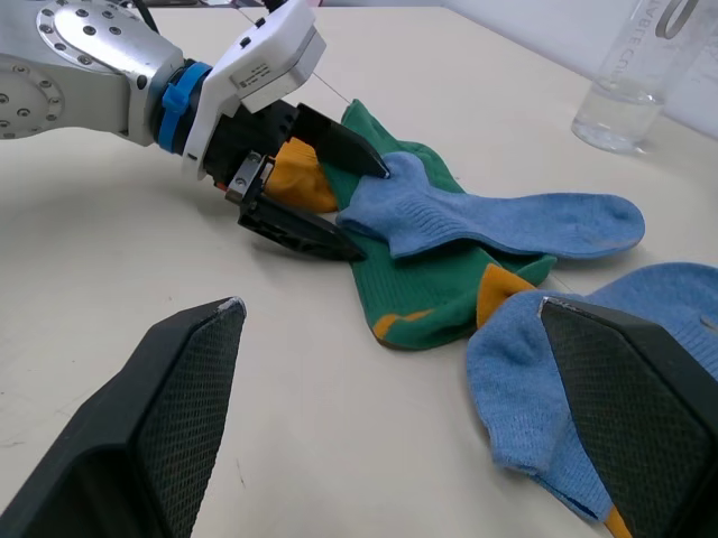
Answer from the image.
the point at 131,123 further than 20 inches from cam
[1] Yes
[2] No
2
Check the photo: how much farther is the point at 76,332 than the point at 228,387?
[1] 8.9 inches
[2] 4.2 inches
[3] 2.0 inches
2
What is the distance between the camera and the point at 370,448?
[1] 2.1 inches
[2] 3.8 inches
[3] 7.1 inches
3
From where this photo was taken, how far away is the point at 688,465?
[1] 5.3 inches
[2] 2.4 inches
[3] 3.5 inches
2
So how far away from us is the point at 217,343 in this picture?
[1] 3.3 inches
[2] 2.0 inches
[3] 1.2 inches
1
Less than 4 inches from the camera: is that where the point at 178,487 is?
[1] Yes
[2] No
1
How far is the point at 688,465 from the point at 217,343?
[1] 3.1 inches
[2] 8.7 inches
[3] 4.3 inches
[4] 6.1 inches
1
